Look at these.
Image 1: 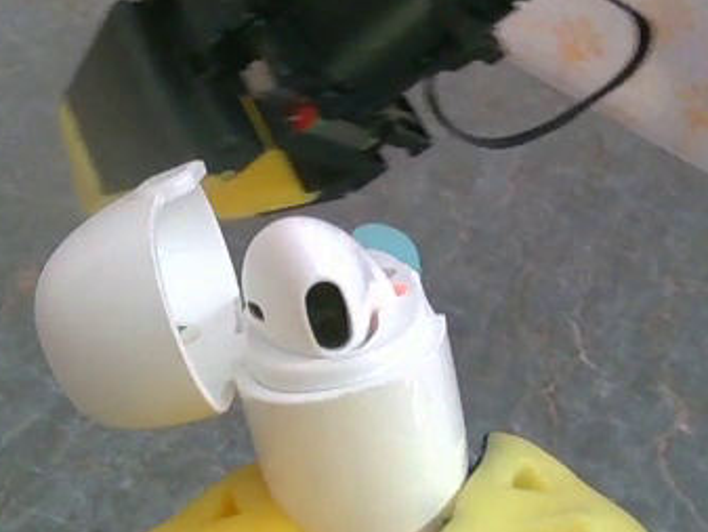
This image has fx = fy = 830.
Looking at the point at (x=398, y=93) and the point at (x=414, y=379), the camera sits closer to the point at (x=414, y=379).
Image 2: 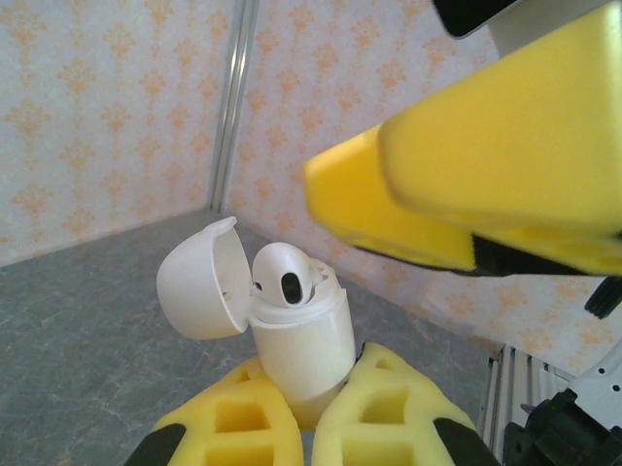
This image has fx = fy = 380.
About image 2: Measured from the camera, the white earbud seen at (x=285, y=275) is 0.07 meters away.
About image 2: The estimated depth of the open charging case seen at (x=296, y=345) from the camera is 0.07 meters.
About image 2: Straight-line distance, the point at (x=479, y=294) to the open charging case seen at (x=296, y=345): 0.75 meters.
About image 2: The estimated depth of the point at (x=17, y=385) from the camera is 0.42 meters.
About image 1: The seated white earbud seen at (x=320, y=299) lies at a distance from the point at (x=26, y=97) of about 0.53 meters.
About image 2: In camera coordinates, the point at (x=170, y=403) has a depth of 0.45 meters.
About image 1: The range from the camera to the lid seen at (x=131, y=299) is 0.07 meters.
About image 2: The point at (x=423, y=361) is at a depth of 0.63 meters.
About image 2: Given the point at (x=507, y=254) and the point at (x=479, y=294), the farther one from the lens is the point at (x=479, y=294).
